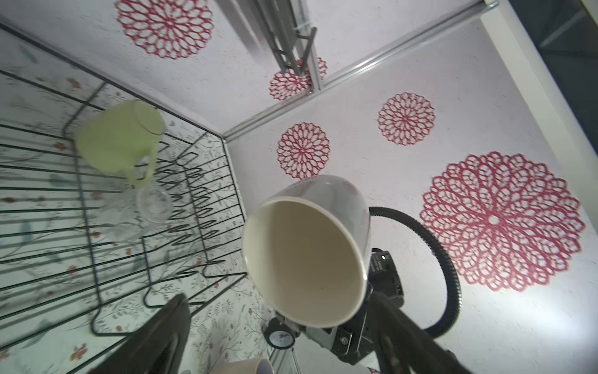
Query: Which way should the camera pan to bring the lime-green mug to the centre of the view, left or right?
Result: left
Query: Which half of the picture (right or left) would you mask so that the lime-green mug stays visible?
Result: right
